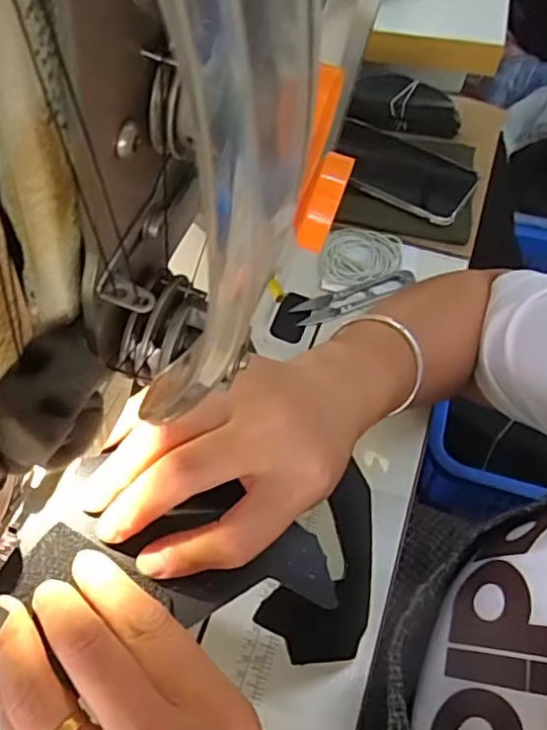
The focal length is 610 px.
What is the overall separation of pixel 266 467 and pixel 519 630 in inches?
6.04

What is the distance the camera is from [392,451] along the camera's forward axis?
478 mm

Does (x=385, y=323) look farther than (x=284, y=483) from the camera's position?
Yes

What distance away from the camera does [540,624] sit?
282 mm

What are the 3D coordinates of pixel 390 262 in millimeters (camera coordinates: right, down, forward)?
(110, -95, 589)

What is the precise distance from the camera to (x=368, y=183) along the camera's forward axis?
63.0 centimetres

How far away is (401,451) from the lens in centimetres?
47.7

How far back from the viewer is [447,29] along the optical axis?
1101mm

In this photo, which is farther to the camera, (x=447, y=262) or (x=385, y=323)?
(x=447, y=262)

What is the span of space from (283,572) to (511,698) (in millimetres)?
122

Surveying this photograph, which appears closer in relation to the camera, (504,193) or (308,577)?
(308,577)

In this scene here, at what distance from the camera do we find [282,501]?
240 millimetres

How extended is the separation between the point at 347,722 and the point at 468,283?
30.6 centimetres

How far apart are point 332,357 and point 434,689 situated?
0.175m

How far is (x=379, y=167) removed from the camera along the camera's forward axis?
0.645m

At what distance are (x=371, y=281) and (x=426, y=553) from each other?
0.887ft

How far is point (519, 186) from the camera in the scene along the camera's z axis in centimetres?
107.5

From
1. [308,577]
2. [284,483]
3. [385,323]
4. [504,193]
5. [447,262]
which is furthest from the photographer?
[504,193]

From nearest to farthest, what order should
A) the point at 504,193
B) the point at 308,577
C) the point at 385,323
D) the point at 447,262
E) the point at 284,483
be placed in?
the point at 284,483 < the point at 308,577 < the point at 385,323 < the point at 447,262 < the point at 504,193

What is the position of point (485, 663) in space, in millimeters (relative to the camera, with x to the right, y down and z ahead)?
(102, 145, 293)

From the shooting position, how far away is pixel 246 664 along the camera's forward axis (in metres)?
0.386

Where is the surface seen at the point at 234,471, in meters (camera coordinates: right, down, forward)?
(-0.015, 0.042, 0.237)

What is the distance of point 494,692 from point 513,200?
949 mm
